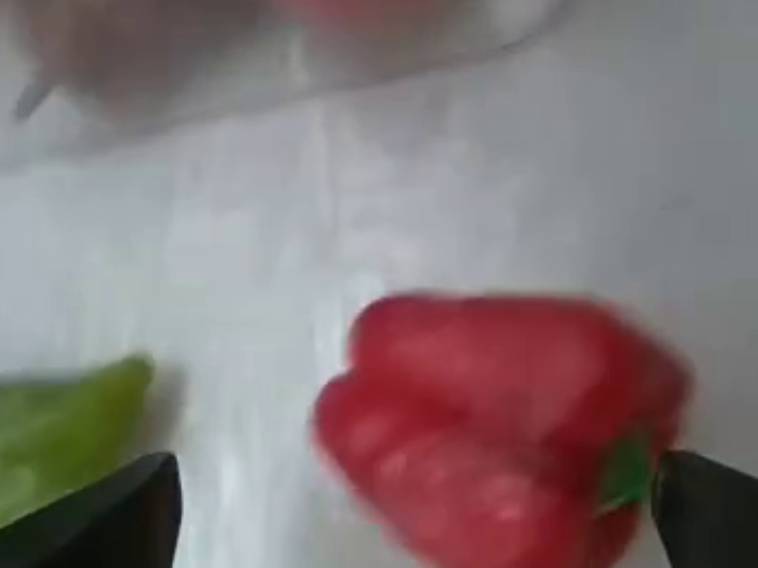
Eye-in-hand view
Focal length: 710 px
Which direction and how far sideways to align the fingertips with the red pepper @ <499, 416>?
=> right 0.02 meters
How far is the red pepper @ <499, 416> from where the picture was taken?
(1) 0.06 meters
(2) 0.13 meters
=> 2
